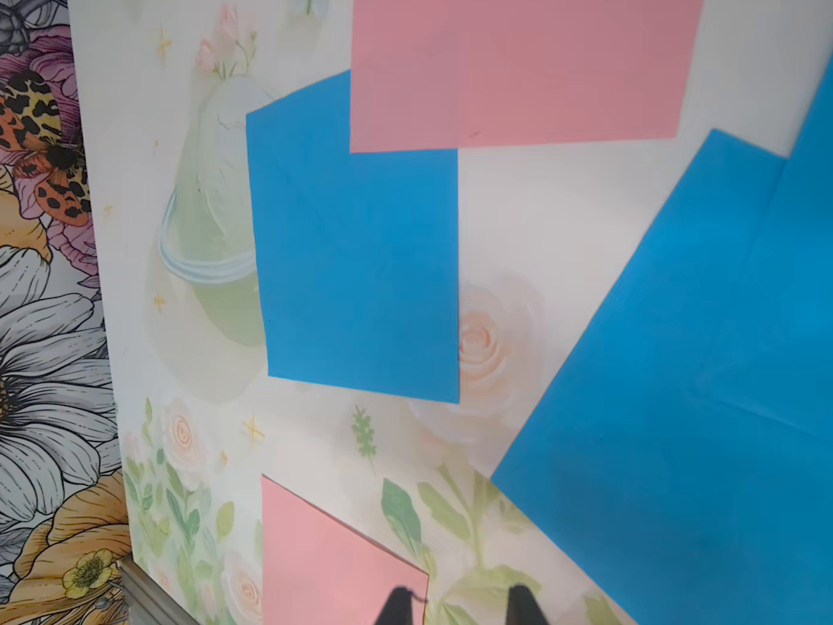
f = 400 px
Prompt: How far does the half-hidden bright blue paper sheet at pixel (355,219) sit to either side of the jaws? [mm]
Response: left by 71

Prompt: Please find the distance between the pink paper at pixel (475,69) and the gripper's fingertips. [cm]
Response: 22.3

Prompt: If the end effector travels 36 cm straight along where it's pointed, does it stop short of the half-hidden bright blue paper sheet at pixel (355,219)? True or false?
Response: False

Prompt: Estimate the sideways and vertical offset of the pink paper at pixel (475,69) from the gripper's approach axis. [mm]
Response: right by 6, up by 123

